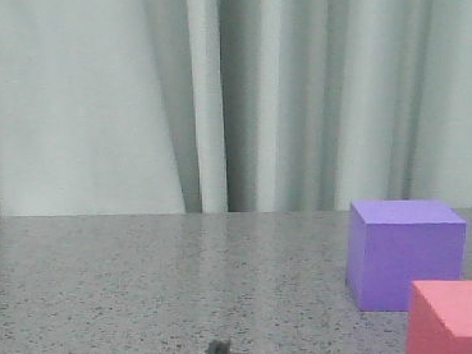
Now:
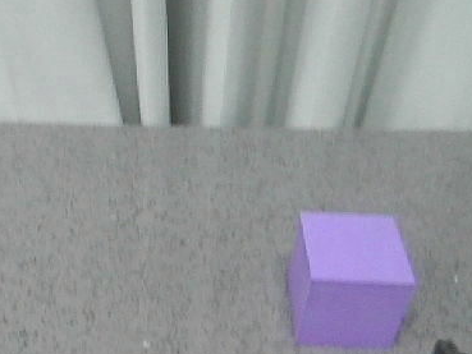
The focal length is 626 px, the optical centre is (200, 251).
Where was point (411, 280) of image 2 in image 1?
[461, 221]
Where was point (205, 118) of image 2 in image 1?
[259, 205]
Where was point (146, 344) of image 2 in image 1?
[213, 312]
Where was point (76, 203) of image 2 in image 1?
[146, 247]
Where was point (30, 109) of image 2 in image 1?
[107, 202]
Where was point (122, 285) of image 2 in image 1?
[189, 284]
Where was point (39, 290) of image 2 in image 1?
[113, 288]
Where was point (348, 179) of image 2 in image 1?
hidden
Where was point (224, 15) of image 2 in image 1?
[271, 112]
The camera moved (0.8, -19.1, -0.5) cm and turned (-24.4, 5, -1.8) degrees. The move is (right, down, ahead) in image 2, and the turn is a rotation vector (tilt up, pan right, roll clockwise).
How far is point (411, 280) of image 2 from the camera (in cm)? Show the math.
Match in image 1: (461, 221)
Lens distortion: small
With the camera's turn undone = (461, 221) rotated by (24.4, -5, 1.8) degrees = (430, -55)
Parallax in y = -55 − 280 = -335 px
Pixels from centre = -55 − 251 = -306 px
Depth = (focal length × move down − pixels from centre × move ahead) ÷ parallax = (626 × (-19.1) − (-306) × (-0.5)) ÷ (-335) = (-11956.6 − 153) ÷ (-335) = -12109.6 ÷ (-335) = 36.1 cm
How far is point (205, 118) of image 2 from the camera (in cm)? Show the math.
Match in image 1: (259, 205)
Lens distortion: small
With the camera's turn undone = (259, 205) rotated by (24.4, -5, 1.8) degrees = (214, -88)
Parallax in y = -88 − 118 = -206 px
Pixels from centre = -88 − 251 = -339 px
Depth = (focal length × move down − pixels from centre × move ahead) ÷ parallax = (626 × (-19.1) − (-339) × (-0.5)) ÷ (-206) = (-11956.6 − 169.5) ÷ (-206) = -12126.1 ÷ (-206) = 58.9 cm
